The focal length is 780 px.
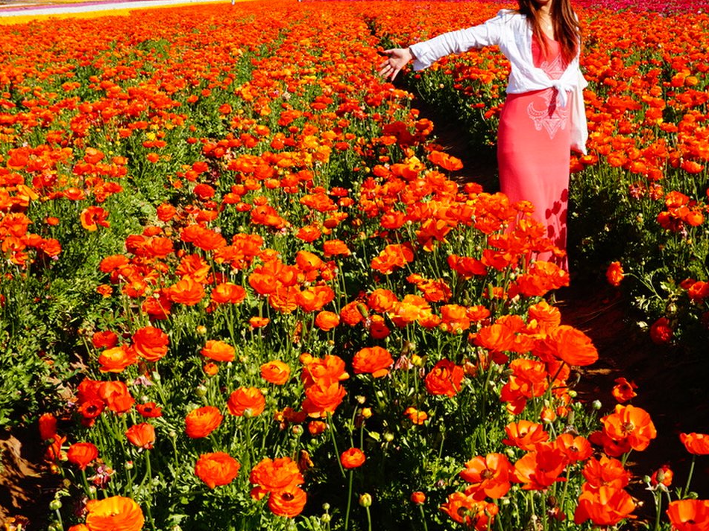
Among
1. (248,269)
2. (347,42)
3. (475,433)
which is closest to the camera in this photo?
(475,433)

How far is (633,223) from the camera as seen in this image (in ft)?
17.1

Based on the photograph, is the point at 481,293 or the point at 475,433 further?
the point at 481,293

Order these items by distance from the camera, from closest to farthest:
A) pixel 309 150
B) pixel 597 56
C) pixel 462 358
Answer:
pixel 462 358 < pixel 309 150 < pixel 597 56

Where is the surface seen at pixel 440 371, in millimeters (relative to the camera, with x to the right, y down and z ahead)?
(292, 355, 2605)

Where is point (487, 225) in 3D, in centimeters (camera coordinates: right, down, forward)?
(59, -18, 343)

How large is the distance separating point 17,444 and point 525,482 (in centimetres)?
275

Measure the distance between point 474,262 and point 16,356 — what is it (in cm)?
226

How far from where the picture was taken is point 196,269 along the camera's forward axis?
12.2 feet

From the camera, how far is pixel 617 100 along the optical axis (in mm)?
5721

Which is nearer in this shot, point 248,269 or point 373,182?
point 248,269

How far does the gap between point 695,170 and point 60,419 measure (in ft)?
11.6

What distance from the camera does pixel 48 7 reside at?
44.2 meters

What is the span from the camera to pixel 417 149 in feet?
26.4

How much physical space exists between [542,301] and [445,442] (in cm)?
67

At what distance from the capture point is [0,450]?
3.67 meters

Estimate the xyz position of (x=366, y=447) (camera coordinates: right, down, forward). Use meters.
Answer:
(0.06, 0.76, 3.28)

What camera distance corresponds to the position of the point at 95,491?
2712mm

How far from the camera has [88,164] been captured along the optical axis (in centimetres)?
498

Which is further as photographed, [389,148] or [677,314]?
[389,148]

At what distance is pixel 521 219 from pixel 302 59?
768cm

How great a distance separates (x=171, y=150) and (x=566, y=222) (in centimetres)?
387

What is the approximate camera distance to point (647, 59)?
9684 millimetres
